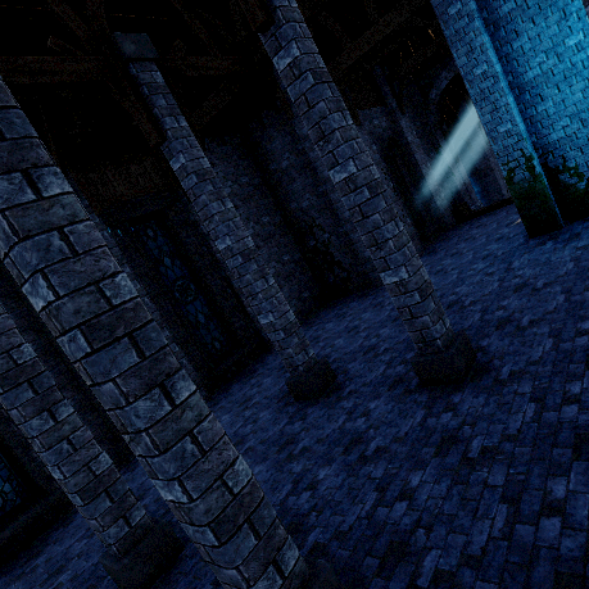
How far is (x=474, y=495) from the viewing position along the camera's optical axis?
3866 millimetres

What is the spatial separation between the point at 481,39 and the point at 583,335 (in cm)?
765

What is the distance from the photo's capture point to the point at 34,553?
8292 mm

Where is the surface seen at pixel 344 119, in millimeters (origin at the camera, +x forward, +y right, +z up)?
(5528, 704, 2370)

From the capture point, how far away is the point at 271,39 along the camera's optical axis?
5421mm

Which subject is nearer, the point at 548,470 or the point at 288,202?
the point at 548,470

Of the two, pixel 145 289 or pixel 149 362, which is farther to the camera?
pixel 145 289

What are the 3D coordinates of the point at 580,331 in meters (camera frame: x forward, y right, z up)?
(5.39, 4.02, -0.52)

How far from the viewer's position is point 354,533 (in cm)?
429

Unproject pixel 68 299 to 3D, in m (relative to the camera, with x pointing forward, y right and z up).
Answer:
(2.76, -1.42, -0.03)

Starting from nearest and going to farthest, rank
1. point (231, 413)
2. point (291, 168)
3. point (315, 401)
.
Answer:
point (315, 401), point (231, 413), point (291, 168)

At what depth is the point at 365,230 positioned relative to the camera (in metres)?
5.80

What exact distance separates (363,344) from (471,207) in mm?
13672

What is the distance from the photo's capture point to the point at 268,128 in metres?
14.4

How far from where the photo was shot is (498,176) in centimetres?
2401

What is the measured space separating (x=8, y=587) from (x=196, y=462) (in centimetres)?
723

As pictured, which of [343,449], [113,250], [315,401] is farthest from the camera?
[113,250]

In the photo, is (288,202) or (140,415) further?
(288,202)

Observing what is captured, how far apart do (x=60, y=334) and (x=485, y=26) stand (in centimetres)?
1103

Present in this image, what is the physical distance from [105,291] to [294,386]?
19.0 ft

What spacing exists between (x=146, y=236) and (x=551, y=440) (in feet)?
37.0

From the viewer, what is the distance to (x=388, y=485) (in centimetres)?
467

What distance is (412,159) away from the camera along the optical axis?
1717 centimetres
